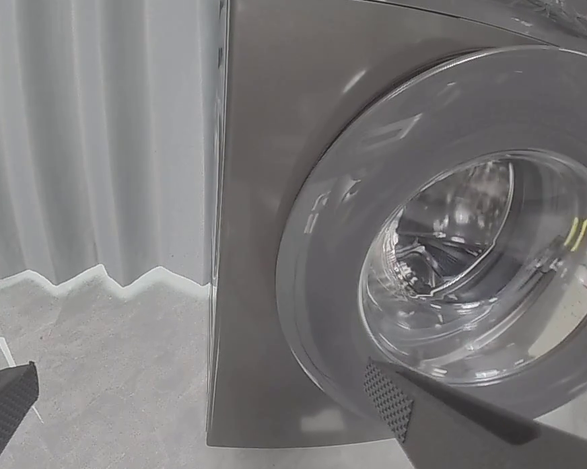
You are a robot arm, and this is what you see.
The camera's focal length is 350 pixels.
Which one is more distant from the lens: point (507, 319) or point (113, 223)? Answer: Point (113, 223) is more distant.
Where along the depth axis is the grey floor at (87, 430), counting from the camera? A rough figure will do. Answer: Its depth is about 56 cm.
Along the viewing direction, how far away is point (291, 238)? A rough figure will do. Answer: It's about 35 cm away.
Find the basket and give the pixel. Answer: I can't see the basket here.
